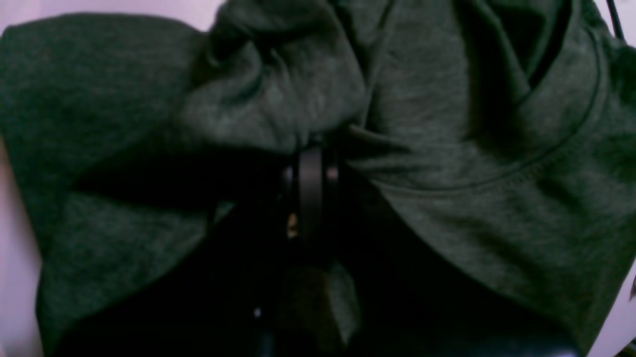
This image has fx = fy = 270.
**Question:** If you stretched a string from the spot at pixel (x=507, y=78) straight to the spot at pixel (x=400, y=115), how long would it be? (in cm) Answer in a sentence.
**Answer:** I'd say 6.3 centimeters.

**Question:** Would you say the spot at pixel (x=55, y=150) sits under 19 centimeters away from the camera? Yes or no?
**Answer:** Yes.

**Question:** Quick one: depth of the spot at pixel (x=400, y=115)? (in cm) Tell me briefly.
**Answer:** Somewhere near 13.0 centimeters.

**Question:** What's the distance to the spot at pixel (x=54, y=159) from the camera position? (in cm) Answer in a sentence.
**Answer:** It's about 10.0 centimeters away.

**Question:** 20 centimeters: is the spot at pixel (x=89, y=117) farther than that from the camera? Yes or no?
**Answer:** No.

